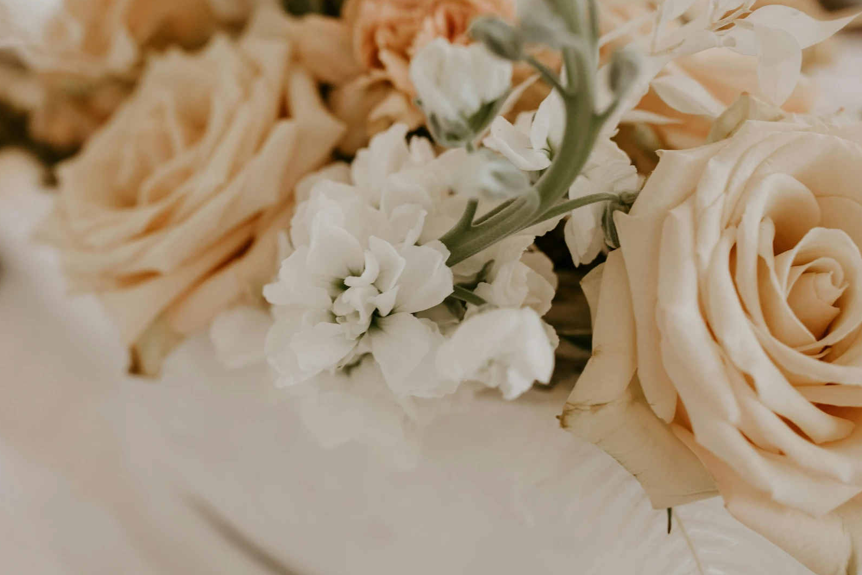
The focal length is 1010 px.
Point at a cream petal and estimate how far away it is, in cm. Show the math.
Pixel: (626, 404)
Edges: (603, 267), (663, 505)
Apparent size = √((663 - 603)² + (505 - 267)²) = 245 px
True size ≈ 5.2 cm
Depth = focal length × true size / apparent size = 1010 × 5.2 / 245 = 21.4 cm
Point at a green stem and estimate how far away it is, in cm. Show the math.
Pixel: (552, 177)
Edges: (451, 266), (593, 73)
Apparent size = √((593 - 451)² + (266 - 73)²) = 240 px
True size ≈ 4.7 cm
Depth = focal length × true size / apparent size = 1010 × 4.7 / 240 = 19.8 cm
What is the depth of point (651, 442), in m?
0.214
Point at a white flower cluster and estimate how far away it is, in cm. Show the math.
Pixel: (400, 298)
Edges: (352, 163), (438, 406)
Apparent size = √((438 - 352)² + (406 - 163)²) = 258 px
True size ≈ 5.6 cm
Depth = focal length × true size / apparent size = 1010 × 5.6 / 258 = 21.9 cm
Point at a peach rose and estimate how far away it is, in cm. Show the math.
Pixel: (190, 186)
Edges: (109, 310), (289, 44)
Apparent size = √((289 - 109)² + (310 - 44)²) = 321 px
True size ≈ 9.0 cm
Depth = focal length × true size / apparent size = 1010 × 9.0 / 321 = 28.3 cm
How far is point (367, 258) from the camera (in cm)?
21.0
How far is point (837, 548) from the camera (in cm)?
21.1
